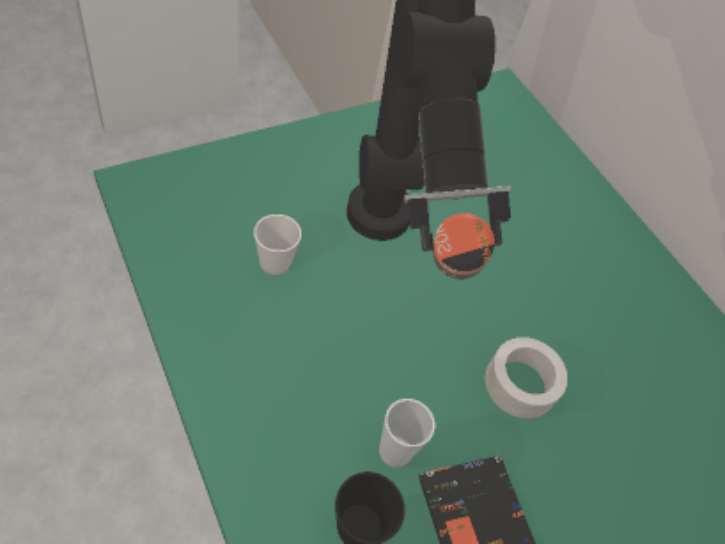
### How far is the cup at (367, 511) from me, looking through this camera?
Approximately 958 millimeters.

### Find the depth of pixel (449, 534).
Approximately 951 millimeters.

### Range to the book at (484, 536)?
It's roughly 957 millimeters from the lens.

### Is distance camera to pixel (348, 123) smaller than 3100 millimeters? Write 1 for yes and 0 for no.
1

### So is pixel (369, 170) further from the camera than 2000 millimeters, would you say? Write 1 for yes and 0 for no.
0

